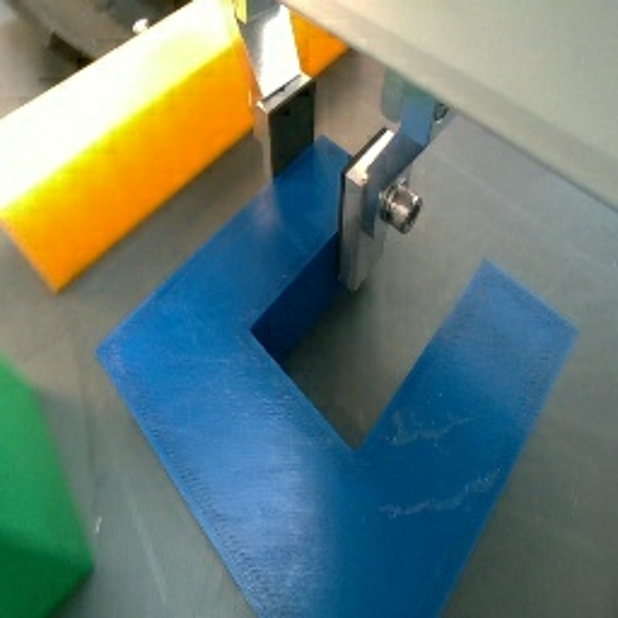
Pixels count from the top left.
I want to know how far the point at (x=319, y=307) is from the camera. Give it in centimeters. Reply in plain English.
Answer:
14.8cm, roughly.
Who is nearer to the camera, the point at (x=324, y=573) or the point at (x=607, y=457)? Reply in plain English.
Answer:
It's the point at (x=324, y=573).
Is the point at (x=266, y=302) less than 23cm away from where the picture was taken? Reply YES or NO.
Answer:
YES.
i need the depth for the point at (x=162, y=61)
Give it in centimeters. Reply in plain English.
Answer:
Roughly 16.0cm from the viewpoint.
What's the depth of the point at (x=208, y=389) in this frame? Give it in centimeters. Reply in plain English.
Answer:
I'd say 11.6cm.
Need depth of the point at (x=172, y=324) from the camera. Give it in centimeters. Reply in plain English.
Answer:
It's about 12.7cm away.
